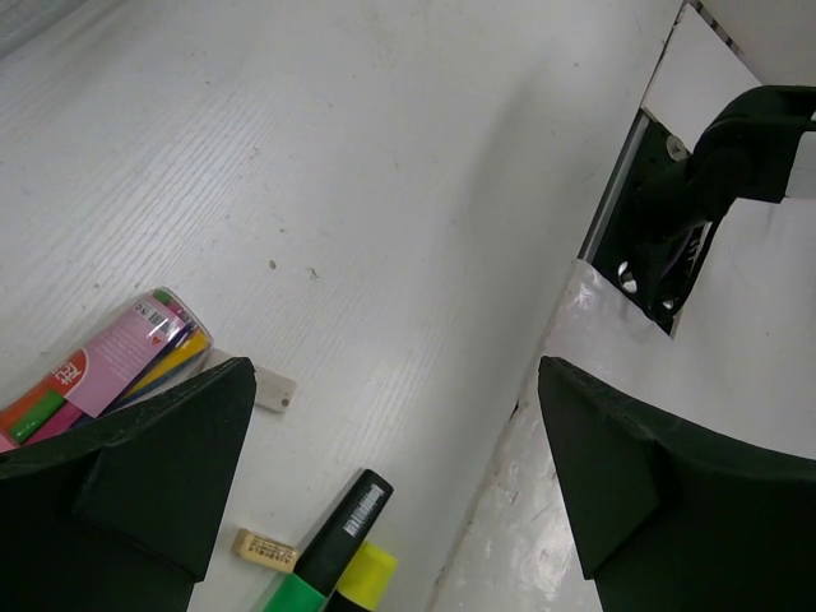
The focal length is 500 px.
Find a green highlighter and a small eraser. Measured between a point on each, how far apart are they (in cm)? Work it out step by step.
Green highlighter: at (304, 592), depth ≈ 28.0 cm
Small eraser: at (262, 551), depth ≈ 27.1 cm
Gap across the image ≈ 3.5 cm
Depth gap = 28.0 − 27.1 = 0.9 cm
Straight-line distance = √(gap across the image² + depth gap²) = √(3.5² + 0.9²) = 3.6 cm
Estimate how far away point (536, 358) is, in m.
0.398
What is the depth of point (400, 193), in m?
0.371
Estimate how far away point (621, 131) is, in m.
0.495
